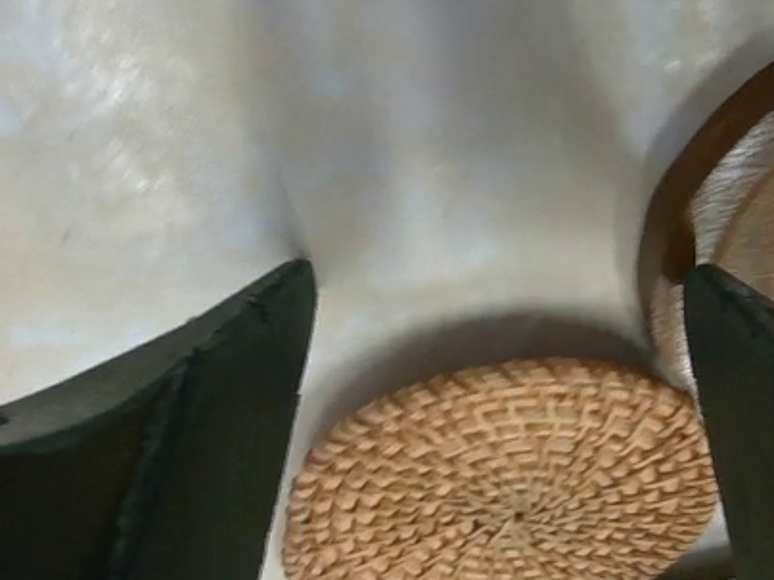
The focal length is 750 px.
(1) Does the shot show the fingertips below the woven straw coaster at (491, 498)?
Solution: No.
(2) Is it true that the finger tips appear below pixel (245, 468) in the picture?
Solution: No.
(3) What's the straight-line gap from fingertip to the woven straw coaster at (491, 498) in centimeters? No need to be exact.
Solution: About 6 cm.
